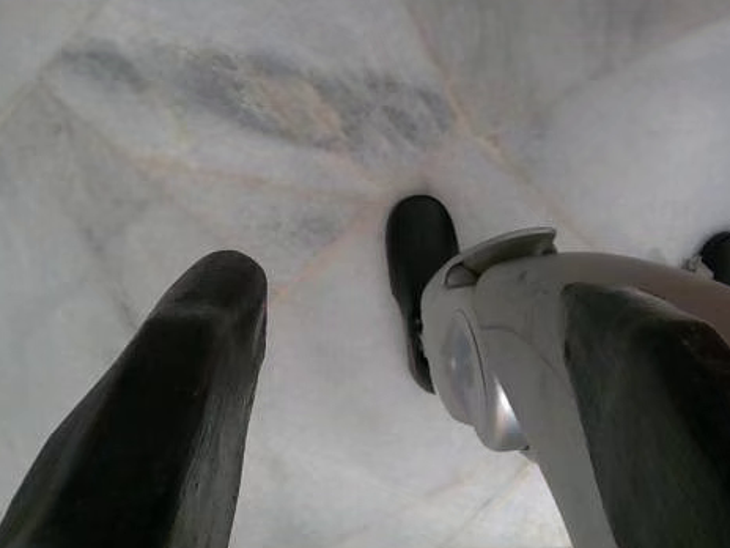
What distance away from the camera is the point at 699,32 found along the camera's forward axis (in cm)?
62.0

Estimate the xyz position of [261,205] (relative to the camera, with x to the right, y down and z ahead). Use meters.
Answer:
(-0.102, -0.068, 0.636)

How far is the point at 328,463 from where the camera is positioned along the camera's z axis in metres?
0.673

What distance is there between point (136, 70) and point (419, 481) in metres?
0.505

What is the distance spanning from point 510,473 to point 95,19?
2.036ft

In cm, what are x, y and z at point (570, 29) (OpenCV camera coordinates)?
(20.1, -23.9, 61.7)

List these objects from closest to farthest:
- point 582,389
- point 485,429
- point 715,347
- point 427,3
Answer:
point 715,347 → point 582,389 → point 485,429 → point 427,3

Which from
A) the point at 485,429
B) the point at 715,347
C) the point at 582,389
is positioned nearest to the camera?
the point at 715,347

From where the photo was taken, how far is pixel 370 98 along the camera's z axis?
2.045ft

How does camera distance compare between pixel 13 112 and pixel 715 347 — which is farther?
pixel 13 112

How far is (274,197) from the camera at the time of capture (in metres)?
0.635

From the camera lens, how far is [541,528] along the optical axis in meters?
0.686

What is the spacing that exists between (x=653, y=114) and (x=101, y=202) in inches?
22.00

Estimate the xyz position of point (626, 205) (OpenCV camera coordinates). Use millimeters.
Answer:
(263, -69, 640)

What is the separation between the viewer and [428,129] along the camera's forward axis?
62.8cm

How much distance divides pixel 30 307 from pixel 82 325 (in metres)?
0.057

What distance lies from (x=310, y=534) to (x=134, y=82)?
0.496 m

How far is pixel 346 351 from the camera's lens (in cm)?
65.7

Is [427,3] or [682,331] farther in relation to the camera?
[427,3]

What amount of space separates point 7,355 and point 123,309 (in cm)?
13.6

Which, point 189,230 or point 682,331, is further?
point 189,230

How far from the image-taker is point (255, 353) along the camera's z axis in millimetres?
107

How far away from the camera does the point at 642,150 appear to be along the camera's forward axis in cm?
63.3
